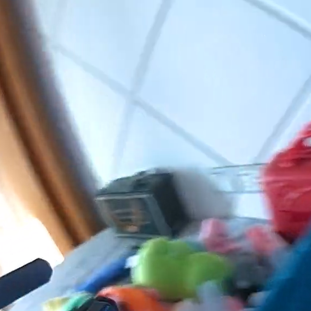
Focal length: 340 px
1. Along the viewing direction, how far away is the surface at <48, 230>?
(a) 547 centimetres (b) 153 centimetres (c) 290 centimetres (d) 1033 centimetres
b
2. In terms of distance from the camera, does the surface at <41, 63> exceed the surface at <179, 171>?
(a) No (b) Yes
b
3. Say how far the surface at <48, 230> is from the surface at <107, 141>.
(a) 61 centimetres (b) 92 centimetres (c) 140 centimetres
a
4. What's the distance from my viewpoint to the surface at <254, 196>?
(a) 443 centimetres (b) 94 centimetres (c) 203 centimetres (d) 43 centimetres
b
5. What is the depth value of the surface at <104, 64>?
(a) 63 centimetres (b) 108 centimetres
b
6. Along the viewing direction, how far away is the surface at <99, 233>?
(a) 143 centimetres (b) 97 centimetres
a
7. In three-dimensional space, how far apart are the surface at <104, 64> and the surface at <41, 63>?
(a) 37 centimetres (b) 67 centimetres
a
